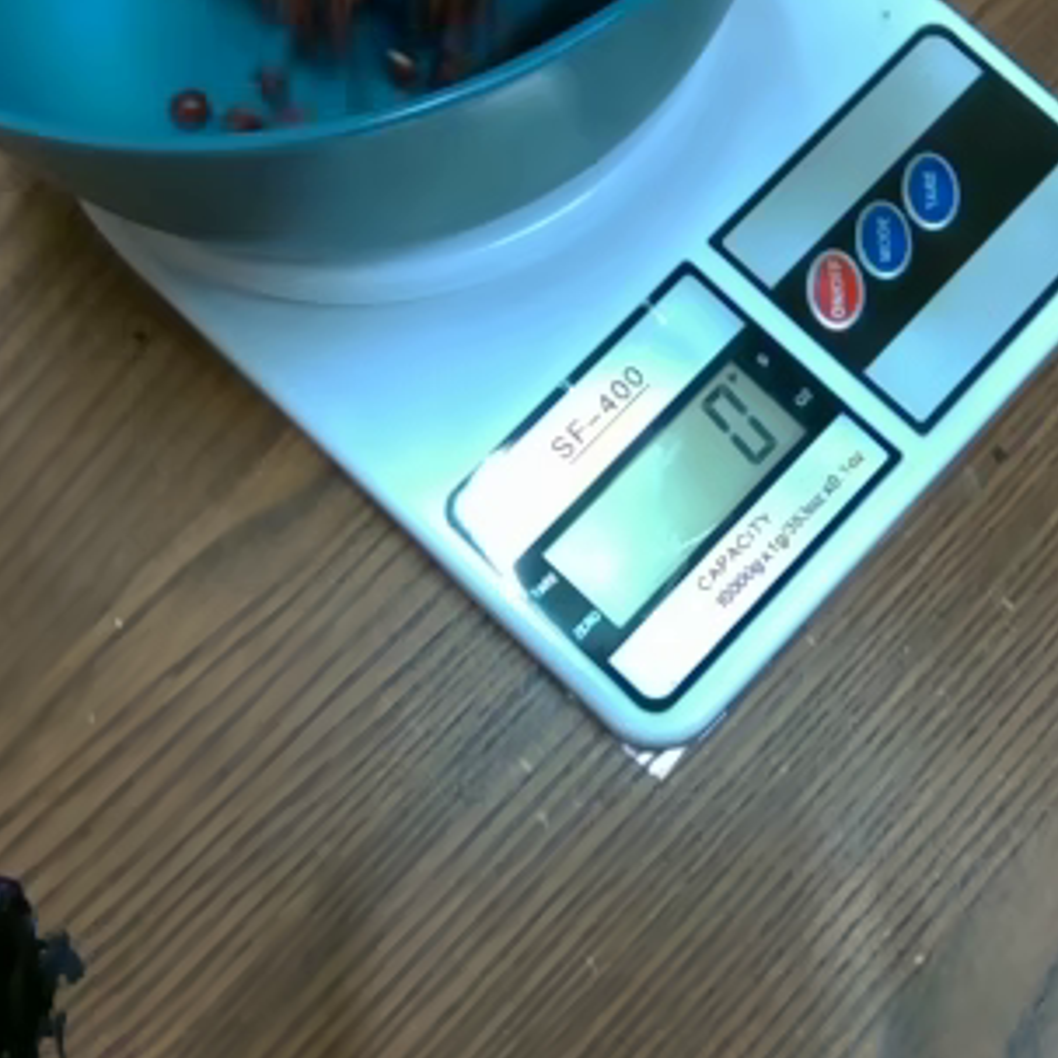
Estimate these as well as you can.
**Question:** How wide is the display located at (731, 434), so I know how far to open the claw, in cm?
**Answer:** About 2.0 cm.

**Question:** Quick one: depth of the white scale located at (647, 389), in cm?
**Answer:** About 21.3 cm.

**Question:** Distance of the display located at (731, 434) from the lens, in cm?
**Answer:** About 21.2 cm.

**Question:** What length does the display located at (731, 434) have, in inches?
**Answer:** About 2.0 in.

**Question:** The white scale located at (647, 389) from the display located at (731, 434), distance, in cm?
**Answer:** About 1.8 cm.

